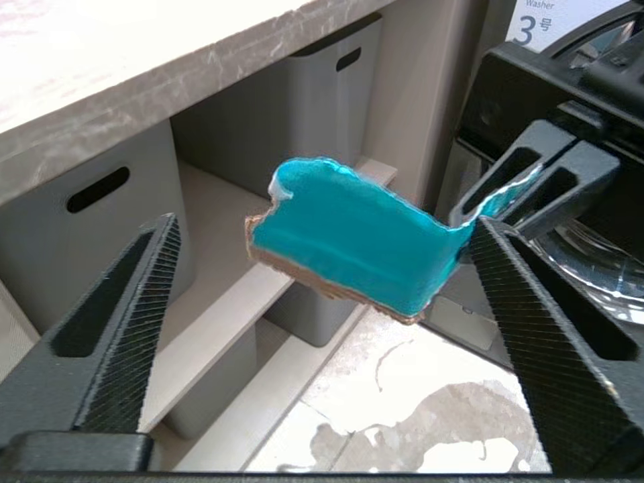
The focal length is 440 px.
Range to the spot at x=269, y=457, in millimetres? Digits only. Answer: 969
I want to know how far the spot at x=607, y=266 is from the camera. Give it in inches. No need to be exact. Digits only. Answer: 35
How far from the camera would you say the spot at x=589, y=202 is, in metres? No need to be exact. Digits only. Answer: 0.18
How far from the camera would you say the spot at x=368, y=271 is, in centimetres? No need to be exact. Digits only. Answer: 15
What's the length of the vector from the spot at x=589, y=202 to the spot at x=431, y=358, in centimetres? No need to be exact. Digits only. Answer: 106
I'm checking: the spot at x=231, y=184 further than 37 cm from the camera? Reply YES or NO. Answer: YES
